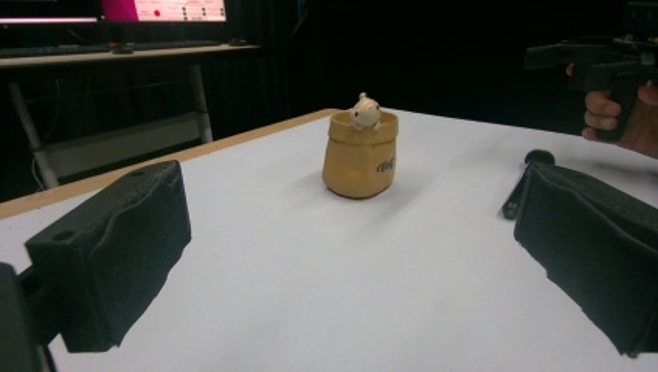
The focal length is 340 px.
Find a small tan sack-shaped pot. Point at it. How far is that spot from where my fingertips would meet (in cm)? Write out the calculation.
Where the fingertips would meet: pixel (343, 171), depth ≈ 10.8 cm
Small tan sack-shaped pot: pixel (359, 158), depth ≈ 33.8 cm
Ahead = object depth - fingertip depth = 33.8 - 10.8 = 23.0 cm
Right of the fingertips ≈ 2.5 cm
Down from the fingertips ≈ -2.3 cm
Straight-line distance = √(ahead² + right² + down²) = √(23.0² + 2.5² + (-2.3)²) = 23.2 cm
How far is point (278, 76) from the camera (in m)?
2.79
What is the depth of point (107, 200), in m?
0.07
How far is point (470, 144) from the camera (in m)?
0.52
